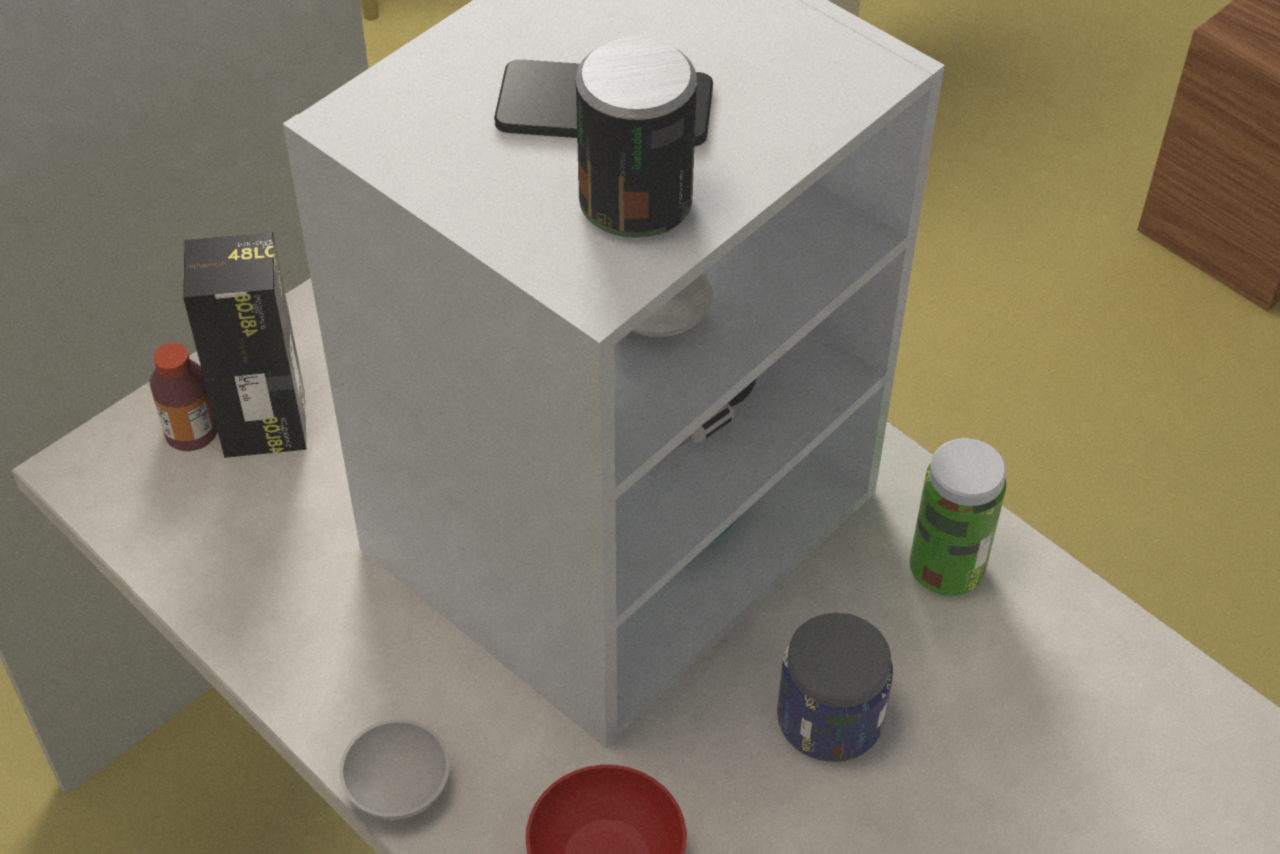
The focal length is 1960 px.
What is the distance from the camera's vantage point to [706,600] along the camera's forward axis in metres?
1.656

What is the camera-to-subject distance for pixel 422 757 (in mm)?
1565

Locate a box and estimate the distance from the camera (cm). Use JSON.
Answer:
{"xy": [245, 343], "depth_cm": 165.4}

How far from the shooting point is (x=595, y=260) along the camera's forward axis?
1.244 metres

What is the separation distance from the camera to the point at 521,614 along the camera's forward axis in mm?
1538

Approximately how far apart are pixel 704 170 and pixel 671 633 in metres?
0.481

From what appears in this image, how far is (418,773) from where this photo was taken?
61.43 inches

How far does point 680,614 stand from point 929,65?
1.722 ft

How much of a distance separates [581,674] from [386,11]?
2.332 m

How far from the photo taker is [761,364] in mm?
1404

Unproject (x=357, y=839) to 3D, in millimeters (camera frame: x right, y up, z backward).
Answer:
(-367, -536, -2544)

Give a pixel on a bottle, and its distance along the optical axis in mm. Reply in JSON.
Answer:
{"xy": [181, 399], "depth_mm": 1717}

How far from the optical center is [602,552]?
4.495 feet

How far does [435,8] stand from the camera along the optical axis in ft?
11.858

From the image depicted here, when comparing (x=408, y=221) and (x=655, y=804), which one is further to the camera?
(x=655, y=804)

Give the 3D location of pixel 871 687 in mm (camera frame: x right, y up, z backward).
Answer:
(178, -200, -1505)

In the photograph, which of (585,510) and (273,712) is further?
(273,712)

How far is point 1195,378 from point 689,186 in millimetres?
1991

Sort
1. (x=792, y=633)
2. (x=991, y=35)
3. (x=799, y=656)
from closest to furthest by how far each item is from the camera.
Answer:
(x=799, y=656), (x=792, y=633), (x=991, y=35)
